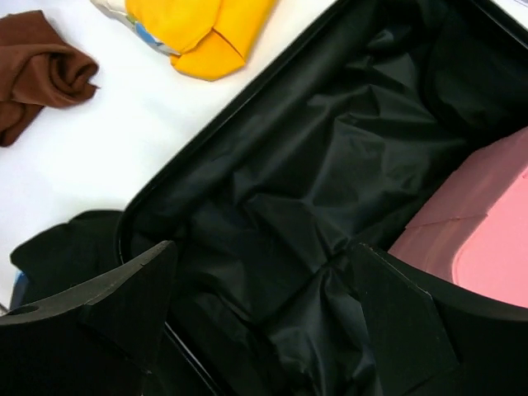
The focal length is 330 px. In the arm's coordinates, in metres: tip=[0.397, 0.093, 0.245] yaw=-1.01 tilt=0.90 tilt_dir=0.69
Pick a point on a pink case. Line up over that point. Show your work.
Pink case: pixel (466, 238)
Where the gripper would land: (296, 227)
Offset right in the picture: about 0.120 m
Offset up in the picture: about -0.001 m
Picture right, in the arm's axes = (cos(yaw), sin(yaw)) = (cos(-1.01), sin(-1.01)) = (0.532, -0.847)
Picture up, in the arm's axes = (-sin(yaw), cos(yaw)) = (0.847, 0.532)
Move = offset right * picture right + offset up * picture up = 0.120 * (0.532, -0.847) + (-0.001) * (0.847, 0.532) = (0.063, -0.102) m
Goal = tip + move = (0.397, 0.093) + (0.063, -0.102) = (0.460, -0.009) m
Length of the move = sqrt(0.063^2 + (-0.102)^2) = 0.120 m
Lined up to begin with (within 0.02 m)? 0.120 >= 0.02, so no
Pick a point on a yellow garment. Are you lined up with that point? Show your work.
Yellow garment: pixel (213, 33)
Where the gripper would land: (296, 227)
Offset right in the picture: about -0.096 m
Offset up in the picture: about 0.231 m
Picture right, in the arm's axes = (cos(yaw), sin(yaw)) = (cos(-1.01), sin(-1.01)) = (0.532, -0.847)
Picture up, in the arm's axes = (-sin(yaw), cos(yaw)) = (0.847, 0.532)
Move = offset right * picture right + offset up * picture up = -0.096 * (0.532, -0.847) + 0.231 * (0.847, 0.532) = (0.145, 0.204) m
Goal = tip + move = (0.397, 0.093) + (0.145, 0.204) = (0.542, 0.297) m
Length of the move = sqrt(0.145^2 + 0.204^2) = 0.250 m
Lined up (within 0.02 m)? 0.250 >= 0.02, so no
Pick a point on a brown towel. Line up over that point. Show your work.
Brown towel: pixel (44, 72)
Where the gripper would land: (296, 227)
Offset right in the picture: about -0.312 m
Offset up in the picture: about 0.195 m
Picture right, in the arm's axes = (cos(yaw), sin(yaw)) = (cos(-1.01), sin(-1.01)) = (0.532, -0.847)
Picture up, in the arm's axes = (-sin(yaw), cos(yaw)) = (0.847, 0.532)
Move = offset right * picture right + offset up * picture up = -0.312 * (0.532, -0.847) + 0.195 * (0.847, 0.532) = (-0.001, 0.368) m
Goal = tip + move = (0.397, 0.093) + (-0.001, 0.368) = (0.396, 0.461) m
Length of the move = sqrt((-0.001)^2 + 0.368^2) = 0.368 m
Lined up to begin with (within 0.02 m)? 0.368 >= 0.02, so no
